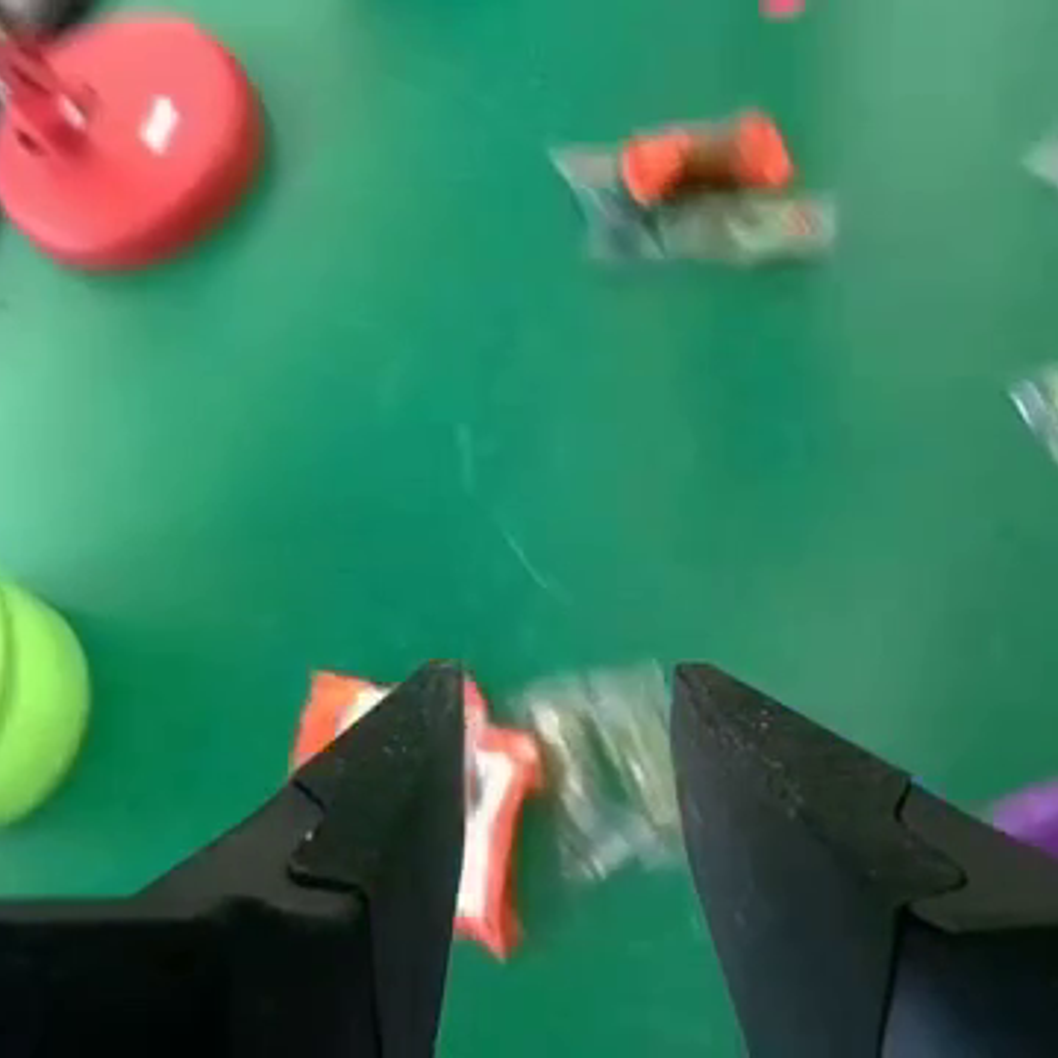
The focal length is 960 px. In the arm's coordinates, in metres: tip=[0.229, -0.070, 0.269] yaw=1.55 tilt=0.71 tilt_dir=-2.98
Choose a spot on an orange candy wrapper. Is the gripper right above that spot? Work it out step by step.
Orange candy wrapper: pixel (498, 750)
Going straight down, the gripper lands at: (627, 827)
Gap right in the picture ≈ -0.049 m
Gap up in the picture ≈ 0.029 m
Picture right, in the arm's axes = (cos(yaw), sin(yaw)) = (cos(1.55), sin(1.55)) = (0.021, 1.000)
Picture up, in the arm's axes = (-sin(yaw), cos(yaw)) = (-1.000, 0.021)
Move = gap right × picture right + gap up × picture up = -0.049 × (0.021, 1.000) + 0.029 × (-1.000, 0.021) = (-0.030, -0.048) m
Target = tip + move = (0.229, -0.070) + (-0.030, -0.048) = (0.199, -0.118) m
Distance to move = √((-0.030)² + (-0.048)²) = 0.057 m
Lined up (within 0.02 m)? 0.057 ≥ 0.02, so no
